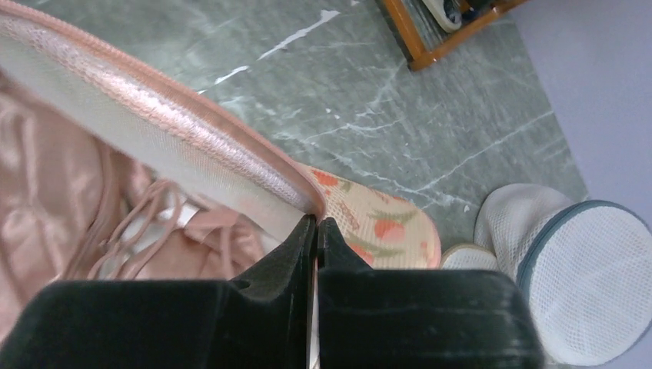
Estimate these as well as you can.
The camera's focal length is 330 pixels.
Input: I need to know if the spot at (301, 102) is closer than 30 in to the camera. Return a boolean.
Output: True
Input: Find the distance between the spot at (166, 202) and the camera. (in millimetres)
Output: 221
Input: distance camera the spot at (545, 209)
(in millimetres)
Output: 327
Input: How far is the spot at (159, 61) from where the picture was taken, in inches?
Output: 9.4
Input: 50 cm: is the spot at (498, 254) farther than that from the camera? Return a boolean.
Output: False
